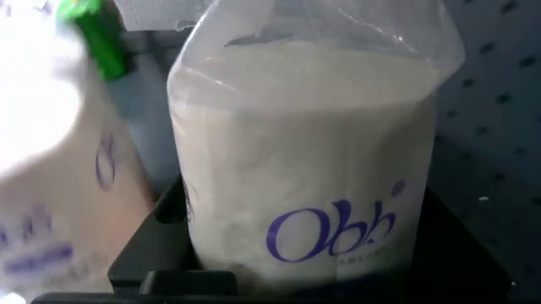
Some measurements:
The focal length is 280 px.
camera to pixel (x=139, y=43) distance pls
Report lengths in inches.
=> Around 21.0 inches.
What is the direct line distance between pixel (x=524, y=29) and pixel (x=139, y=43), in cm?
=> Just about 55.7 centimeters.
